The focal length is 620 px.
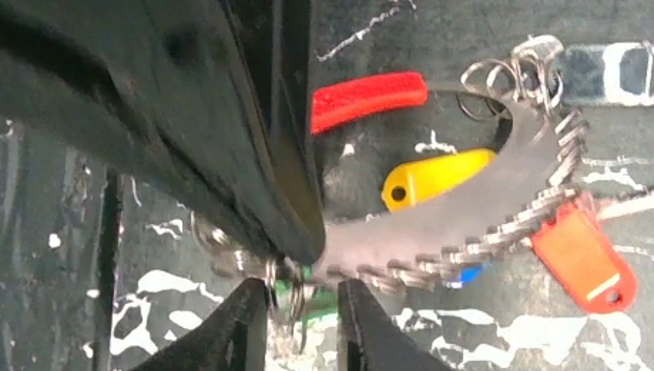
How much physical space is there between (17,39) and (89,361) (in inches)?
9.00

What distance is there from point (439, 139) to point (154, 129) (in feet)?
0.516

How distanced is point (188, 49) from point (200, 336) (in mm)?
48

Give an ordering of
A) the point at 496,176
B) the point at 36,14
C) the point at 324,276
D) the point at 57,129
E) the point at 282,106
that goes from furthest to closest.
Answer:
the point at 496,176, the point at 324,276, the point at 282,106, the point at 57,129, the point at 36,14

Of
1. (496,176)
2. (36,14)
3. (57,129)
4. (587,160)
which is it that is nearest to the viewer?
(36,14)

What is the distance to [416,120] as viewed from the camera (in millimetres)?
246

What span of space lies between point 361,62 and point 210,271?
10.7cm

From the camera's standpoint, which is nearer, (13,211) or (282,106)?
(282,106)

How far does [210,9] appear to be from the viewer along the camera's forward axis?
0.085 m

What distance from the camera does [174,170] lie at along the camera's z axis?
0.114 metres

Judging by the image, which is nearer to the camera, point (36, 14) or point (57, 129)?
point (36, 14)

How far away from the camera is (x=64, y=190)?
277 millimetres

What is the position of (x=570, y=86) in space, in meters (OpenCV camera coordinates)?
(0.092, -0.037, 0.235)

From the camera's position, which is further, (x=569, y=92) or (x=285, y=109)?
(x=569, y=92)

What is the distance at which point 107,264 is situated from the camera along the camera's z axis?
10.75 inches

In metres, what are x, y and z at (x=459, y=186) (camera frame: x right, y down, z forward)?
(0.040, 0.000, 0.188)

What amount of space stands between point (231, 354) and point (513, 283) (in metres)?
0.150

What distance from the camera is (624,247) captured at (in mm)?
230

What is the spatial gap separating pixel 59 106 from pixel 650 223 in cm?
21.1

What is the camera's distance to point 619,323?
0.752 feet

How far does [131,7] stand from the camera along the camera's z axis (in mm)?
79

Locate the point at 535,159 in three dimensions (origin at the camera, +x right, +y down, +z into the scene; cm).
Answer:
(6.6, -0.8, 19.5)

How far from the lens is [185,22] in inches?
3.29
